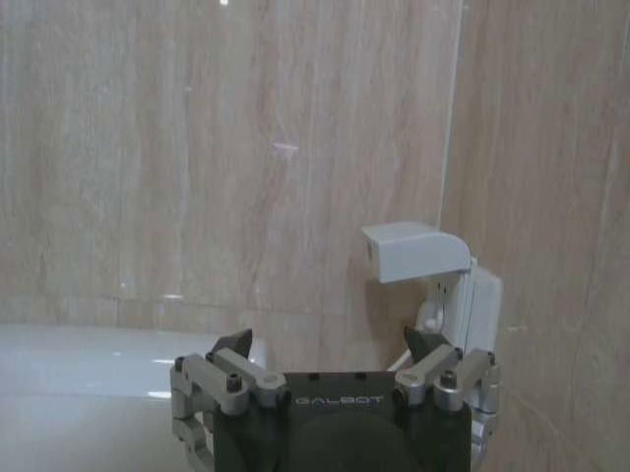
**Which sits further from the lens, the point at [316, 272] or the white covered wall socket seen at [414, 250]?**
The point at [316, 272] is deeper.

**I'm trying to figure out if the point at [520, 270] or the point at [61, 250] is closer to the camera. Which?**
The point at [520, 270].

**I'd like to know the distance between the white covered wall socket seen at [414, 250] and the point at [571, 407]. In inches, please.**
Estimated: 7.3 inches.

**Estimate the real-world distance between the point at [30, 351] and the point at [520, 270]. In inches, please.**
They're about 21.6 inches apart.

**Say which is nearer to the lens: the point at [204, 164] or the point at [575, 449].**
Looks like the point at [575, 449].

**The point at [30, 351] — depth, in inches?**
It's about 13.6 inches away.

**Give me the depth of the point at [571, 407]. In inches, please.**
Close to 12.0 inches.

